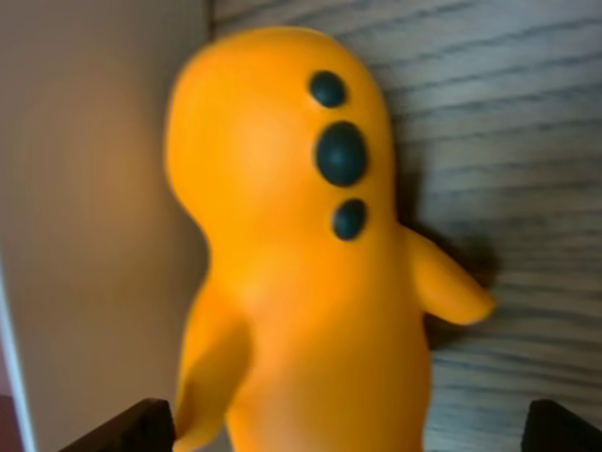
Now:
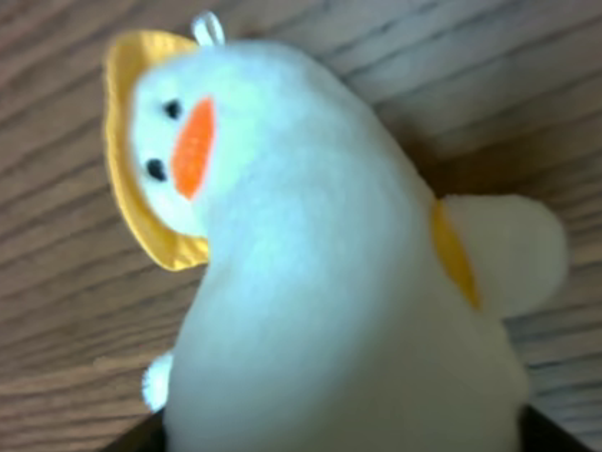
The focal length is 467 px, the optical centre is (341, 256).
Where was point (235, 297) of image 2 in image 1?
moved
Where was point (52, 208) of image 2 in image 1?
[451, 105]
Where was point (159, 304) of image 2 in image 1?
[523, 224]
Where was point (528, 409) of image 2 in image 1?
on the gripper
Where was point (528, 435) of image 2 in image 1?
on the gripper
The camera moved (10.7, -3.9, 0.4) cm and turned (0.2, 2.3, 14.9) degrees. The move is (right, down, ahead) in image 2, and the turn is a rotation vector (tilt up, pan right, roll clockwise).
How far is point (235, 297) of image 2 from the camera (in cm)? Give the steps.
Same point in image 1: it moved, so can't triangulate
Depth ~ 8.2 cm
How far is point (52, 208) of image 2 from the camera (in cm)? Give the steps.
Same point in image 1: (451, 105)
Lens distortion: small
With the camera's turn undone = (451, 105) rotated by (-0.2, -2.3, -14.9) degrees = (390, 87)
Shift in x = 390 - 52 = 338 px
Pixels from centre = 390 - 341 = 49 px
Depth = (focal length * move right - pixels from centre * move ahead) / shift = (467 * 10.7 - 49 * 0.4) / 338 = (4996.9 - 19.6) / 338 = 4977.3 / 338 = 14.7 cm
